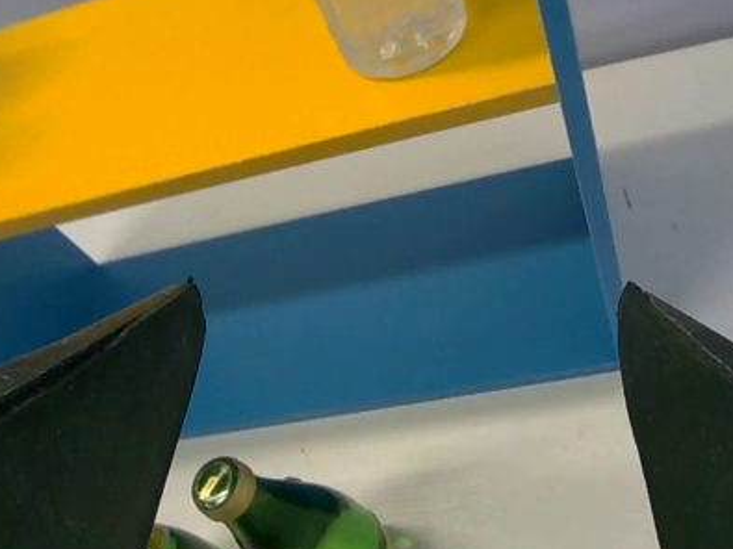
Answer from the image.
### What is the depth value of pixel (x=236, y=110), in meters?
Roughly 0.372 meters.

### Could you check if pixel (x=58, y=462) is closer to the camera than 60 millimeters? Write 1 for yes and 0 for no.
0

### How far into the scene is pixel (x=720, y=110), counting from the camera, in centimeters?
Roughly 59.4 centimeters.

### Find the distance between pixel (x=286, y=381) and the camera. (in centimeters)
Roughly 59.8 centimeters.

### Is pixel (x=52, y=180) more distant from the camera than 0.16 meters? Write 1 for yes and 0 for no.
1

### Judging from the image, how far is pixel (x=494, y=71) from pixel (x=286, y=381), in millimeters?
Roughly 352 millimeters.

